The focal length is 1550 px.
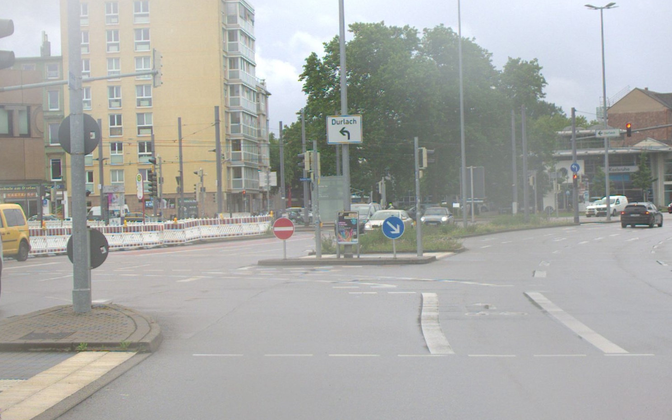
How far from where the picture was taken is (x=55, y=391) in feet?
42.0

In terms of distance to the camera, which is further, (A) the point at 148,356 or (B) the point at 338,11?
(B) the point at 338,11

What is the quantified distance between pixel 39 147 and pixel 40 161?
62cm

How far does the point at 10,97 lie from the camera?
64800 mm

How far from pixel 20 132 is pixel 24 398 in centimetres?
5430

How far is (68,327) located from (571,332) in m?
6.08

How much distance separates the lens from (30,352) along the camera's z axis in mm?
16022

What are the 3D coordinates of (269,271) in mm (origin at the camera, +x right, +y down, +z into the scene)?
(-1553, 1429, 36051)

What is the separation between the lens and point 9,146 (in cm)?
6478

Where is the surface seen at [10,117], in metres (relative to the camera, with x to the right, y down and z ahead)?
(-13.77, -3.89, 65.11)

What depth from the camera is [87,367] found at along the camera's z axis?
14.6 metres

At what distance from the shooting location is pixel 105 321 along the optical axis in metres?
19.0

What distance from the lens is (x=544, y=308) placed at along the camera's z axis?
76.5ft

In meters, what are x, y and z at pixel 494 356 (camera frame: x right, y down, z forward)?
(1.64, 1.51, 16.04)

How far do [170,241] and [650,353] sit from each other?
5407cm

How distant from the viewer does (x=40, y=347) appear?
16144mm

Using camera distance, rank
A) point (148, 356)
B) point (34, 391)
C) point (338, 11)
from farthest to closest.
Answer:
1. point (338, 11)
2. point (148, 356)
3. point (34, 391)

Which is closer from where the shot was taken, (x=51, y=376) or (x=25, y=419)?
(x=25, y=419)

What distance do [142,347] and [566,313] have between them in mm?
7997

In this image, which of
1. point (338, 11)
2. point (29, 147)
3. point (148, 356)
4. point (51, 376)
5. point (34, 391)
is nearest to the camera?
point (34, 391)

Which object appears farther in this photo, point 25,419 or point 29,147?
point 29,147

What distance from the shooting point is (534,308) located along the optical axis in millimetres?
22907

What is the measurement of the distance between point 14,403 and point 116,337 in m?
4.92
